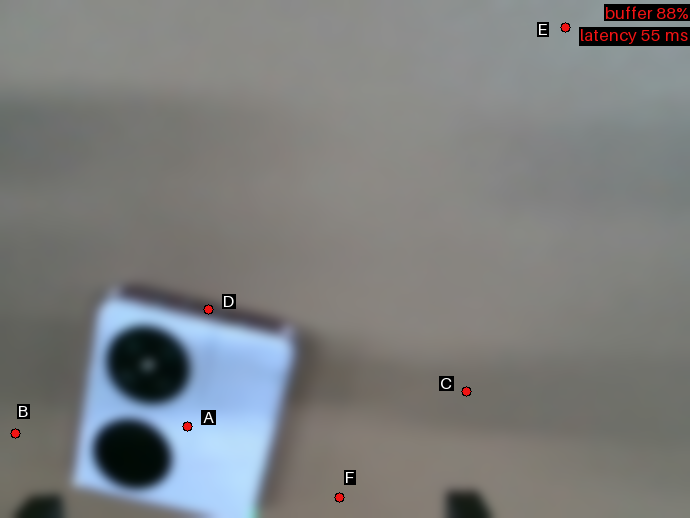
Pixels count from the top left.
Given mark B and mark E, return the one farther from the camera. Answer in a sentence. Between mark B and mark E, the more distant from the lens is mark B.
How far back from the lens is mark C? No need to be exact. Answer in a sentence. From where the picture was taken, mark C is about 0.26 m away.
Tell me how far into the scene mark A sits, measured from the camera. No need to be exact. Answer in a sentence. Mark A lies at roughly 0.24 m from the camera.
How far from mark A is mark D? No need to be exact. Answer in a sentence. Mark D and mark A sit about 0.05 m from each other.
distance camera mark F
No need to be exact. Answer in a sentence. The estimated depth of mark F from the camera is 0.27 m.
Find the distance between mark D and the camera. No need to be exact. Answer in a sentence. In camera coordinates, mark D has a depth of 0.24 m.
